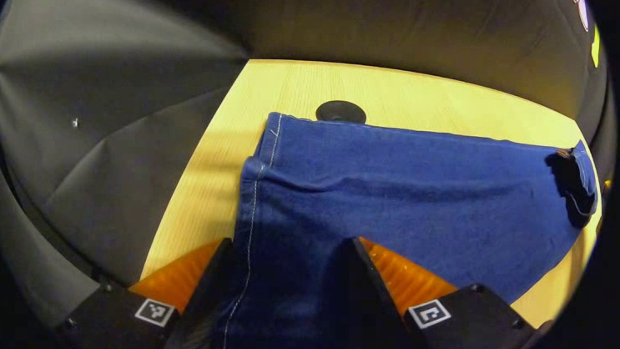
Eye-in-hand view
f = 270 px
The camera is separated from point x=321, y=250 by 0.17m.
The depth at point x=348, y=132 is 0.23m.
The 3D distance between point x=425, y=245 and point x=340, y=299 comes to 0.07m.
Point x=425, y=245 lies at roughly 0.17m from the camera.
